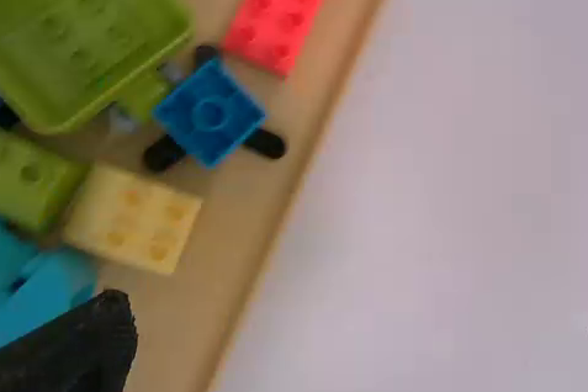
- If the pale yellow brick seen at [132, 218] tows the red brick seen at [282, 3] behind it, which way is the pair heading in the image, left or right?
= left
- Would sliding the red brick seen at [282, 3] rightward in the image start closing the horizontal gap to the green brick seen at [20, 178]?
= no
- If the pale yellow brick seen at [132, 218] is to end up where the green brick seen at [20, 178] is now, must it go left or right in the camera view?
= left
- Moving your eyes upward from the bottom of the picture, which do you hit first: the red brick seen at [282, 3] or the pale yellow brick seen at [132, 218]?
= the pale yellow brick
